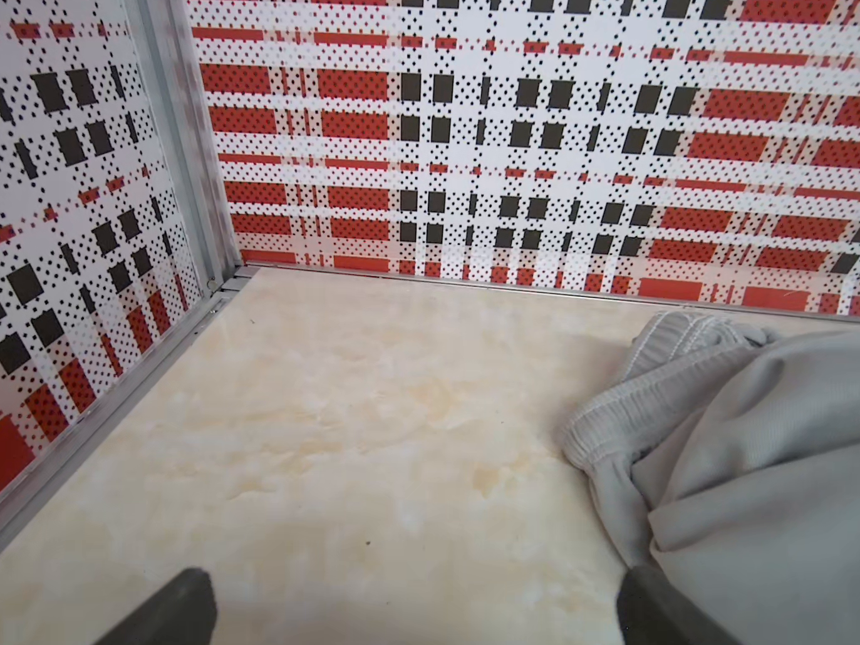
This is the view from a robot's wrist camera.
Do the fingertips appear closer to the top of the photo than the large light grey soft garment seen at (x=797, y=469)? No.
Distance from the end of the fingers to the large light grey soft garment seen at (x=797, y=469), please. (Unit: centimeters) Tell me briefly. Around 15.5 cm, I'd say.
